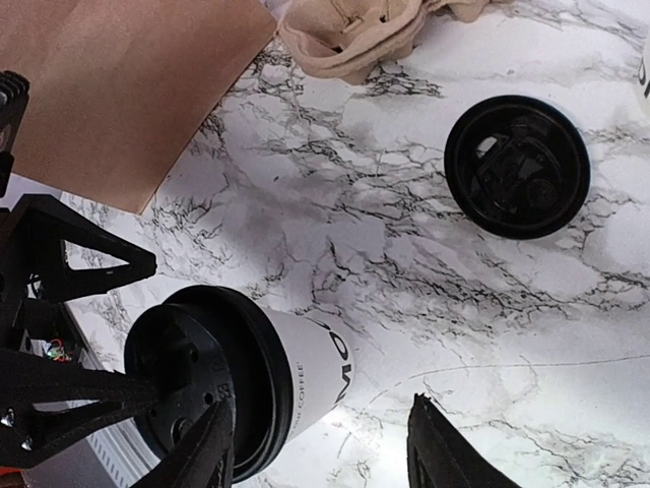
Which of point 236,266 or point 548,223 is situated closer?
point 548,223

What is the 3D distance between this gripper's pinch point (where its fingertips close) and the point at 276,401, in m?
0.026

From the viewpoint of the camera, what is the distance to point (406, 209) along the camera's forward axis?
0.224 m

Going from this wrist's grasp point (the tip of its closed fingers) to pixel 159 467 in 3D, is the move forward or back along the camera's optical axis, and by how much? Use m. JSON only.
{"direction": "back", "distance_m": 0.035}

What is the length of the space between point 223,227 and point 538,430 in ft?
0.915

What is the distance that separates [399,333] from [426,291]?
31mm

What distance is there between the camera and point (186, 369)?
123 mm

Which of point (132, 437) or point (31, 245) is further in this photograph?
point (132, 437)

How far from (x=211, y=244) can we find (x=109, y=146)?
5.52 inches

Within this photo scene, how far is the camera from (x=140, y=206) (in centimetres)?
35.2

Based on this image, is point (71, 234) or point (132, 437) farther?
point (132, 437)

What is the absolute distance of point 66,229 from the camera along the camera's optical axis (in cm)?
15.3

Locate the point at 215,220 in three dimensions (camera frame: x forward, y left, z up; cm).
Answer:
(30.0, 8.9, 1.9)

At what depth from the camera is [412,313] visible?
207 millimetres

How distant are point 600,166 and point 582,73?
74 millimetres

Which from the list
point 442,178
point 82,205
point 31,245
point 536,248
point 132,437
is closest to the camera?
point 31,245

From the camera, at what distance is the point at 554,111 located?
167 millimetres

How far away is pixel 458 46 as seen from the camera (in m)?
0.229

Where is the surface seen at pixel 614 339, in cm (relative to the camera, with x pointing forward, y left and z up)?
(14.6, -17.2, -5.7)

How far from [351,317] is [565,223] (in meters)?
0.144

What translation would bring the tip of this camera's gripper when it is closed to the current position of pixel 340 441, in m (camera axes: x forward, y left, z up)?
(0.114, -0.015, -0.082)

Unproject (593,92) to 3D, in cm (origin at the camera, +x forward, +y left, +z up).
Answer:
(17.5, -19.2, 10.3)

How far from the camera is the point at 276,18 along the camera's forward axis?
1.087 feet

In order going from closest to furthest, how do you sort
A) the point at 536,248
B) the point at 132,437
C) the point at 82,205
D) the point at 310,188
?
1. the point at 536,248
2. the point at 310,188
3. the point at 132,437
4. the point at 82,205

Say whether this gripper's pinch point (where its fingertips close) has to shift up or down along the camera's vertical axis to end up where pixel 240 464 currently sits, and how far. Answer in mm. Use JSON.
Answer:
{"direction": "down", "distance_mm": 31}

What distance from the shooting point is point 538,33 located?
7.85 inches

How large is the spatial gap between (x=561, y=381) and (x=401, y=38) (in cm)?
23.4
